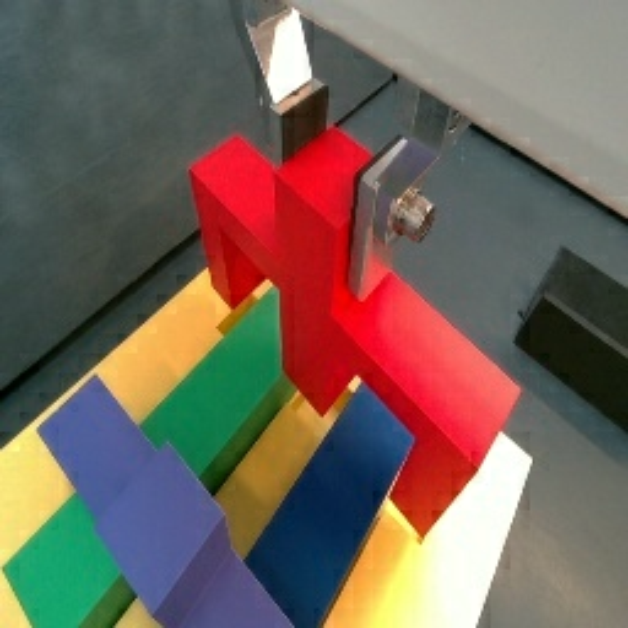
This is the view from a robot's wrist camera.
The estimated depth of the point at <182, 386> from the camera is 0.202 meters.
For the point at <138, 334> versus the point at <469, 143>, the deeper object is the point at <469, 143>.
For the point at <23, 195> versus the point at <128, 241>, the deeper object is the point at <128, 241>.
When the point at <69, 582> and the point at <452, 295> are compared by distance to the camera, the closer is the point at <69, 582>.
